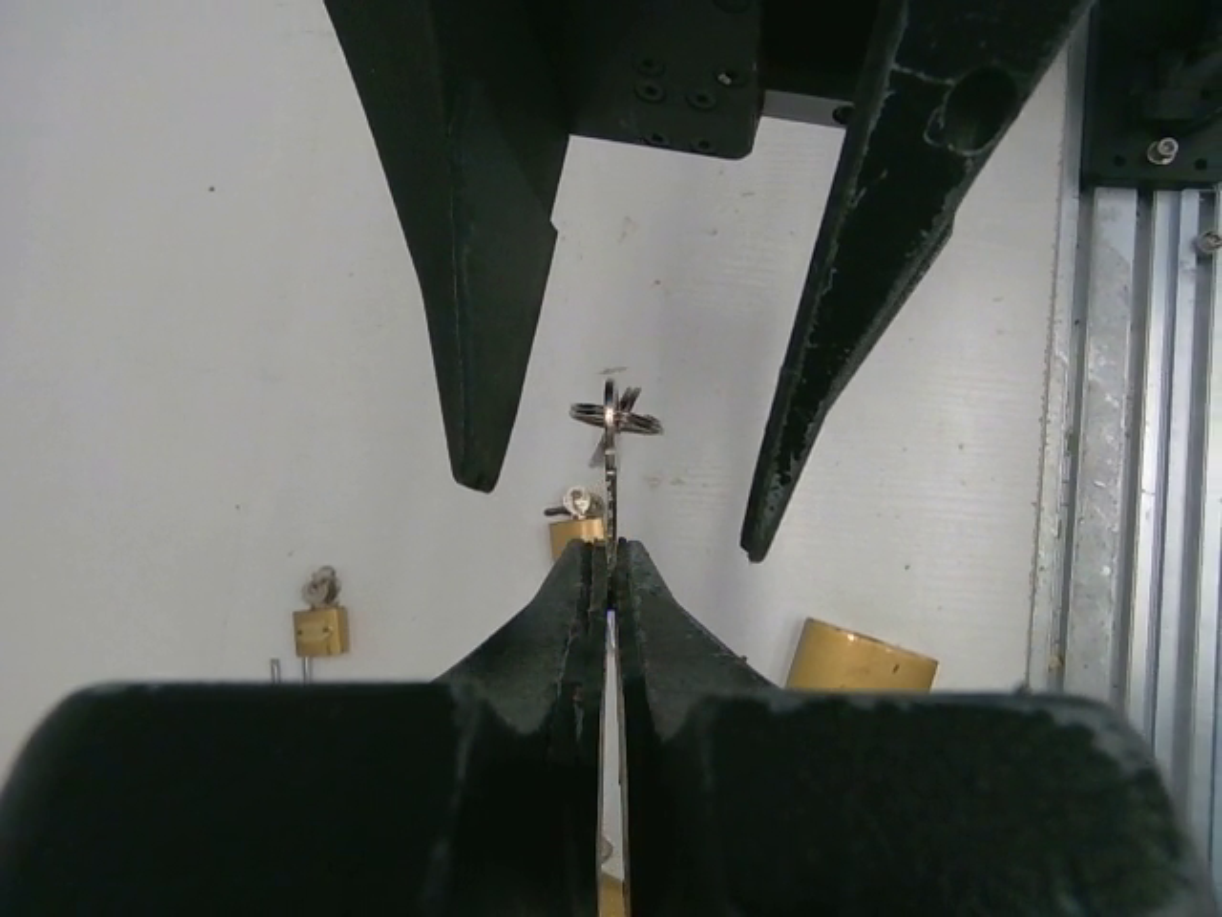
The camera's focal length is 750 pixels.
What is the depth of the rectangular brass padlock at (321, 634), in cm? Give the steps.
Actual size ≈ 2.7 cm
Opposite edges: (319, 608), (323, 656)
Apparent size = √((323 - 319)² + (656 - 608)²) = 48 px
Distance from the camera = focal length × actual size / apparent size = 750 × 2.7 / 48 = 42.2 cm
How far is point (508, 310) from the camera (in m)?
0.14
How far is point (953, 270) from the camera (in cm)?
40.6
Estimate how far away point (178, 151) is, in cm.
48.1
